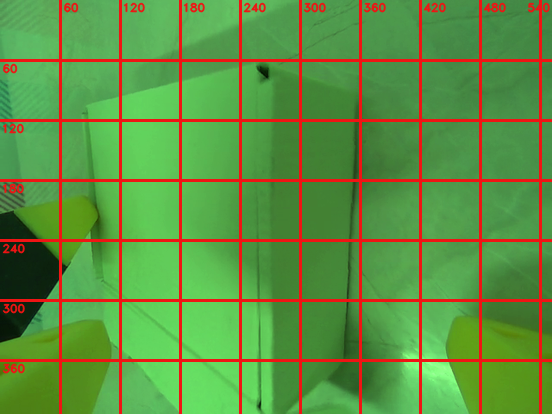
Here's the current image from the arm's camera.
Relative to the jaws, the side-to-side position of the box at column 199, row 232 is 2.6 centimetres left.
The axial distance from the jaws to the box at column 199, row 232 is 3.3 centimetres.
